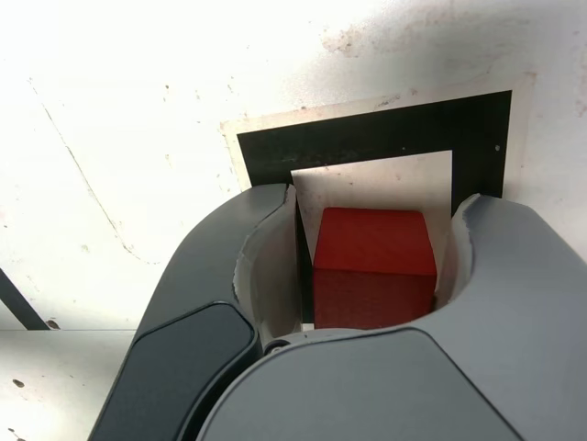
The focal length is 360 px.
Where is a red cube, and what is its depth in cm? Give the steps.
Location: (373, 259)
Endpoints: (314, 268), (435, 268)
Span in pixels = 435 − 314 = 121 px
True span ≈ 3.9 cm
Depth = focal length × true span / span in pixels = 360 × 3.9 / 121 = 11.6 cm
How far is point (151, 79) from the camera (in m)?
0.14
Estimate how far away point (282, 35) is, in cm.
11.9
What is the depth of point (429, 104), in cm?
12.3
